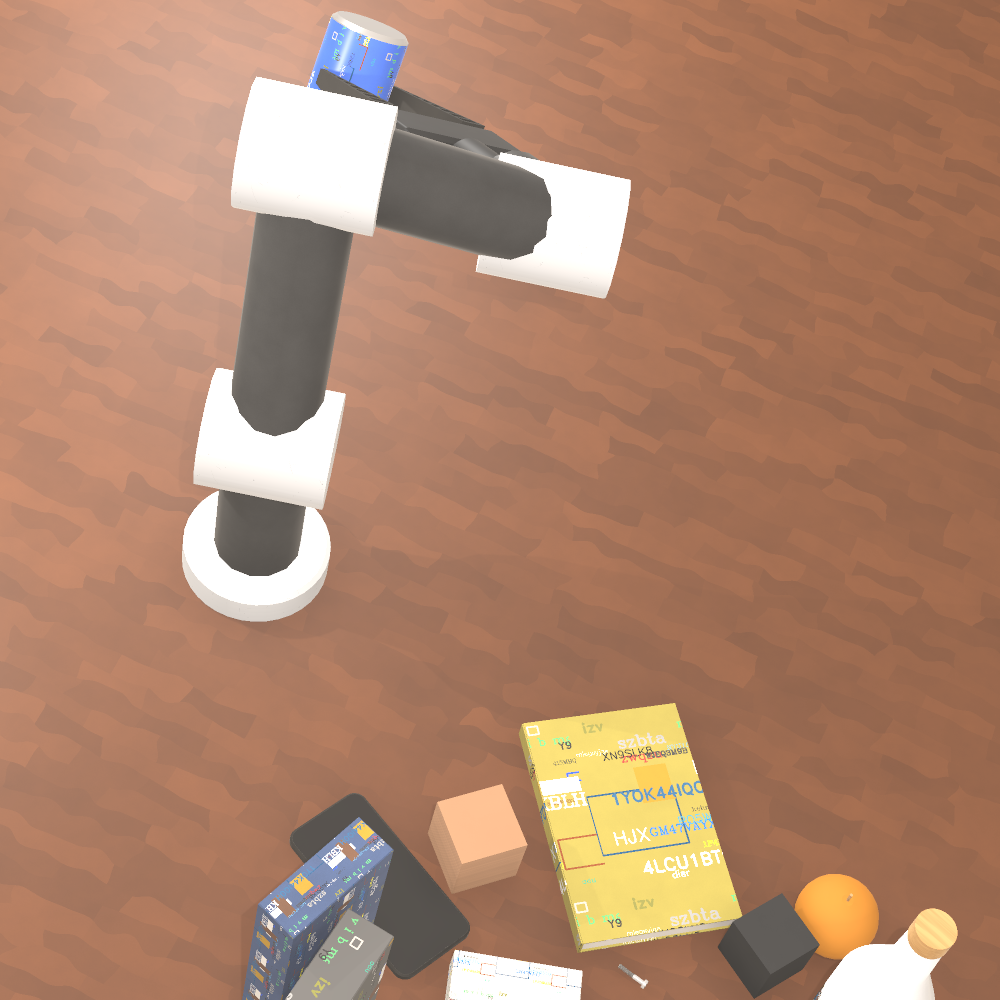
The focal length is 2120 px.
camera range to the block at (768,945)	1.70m
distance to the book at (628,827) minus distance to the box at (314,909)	0.27m
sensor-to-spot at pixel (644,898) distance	1.74m
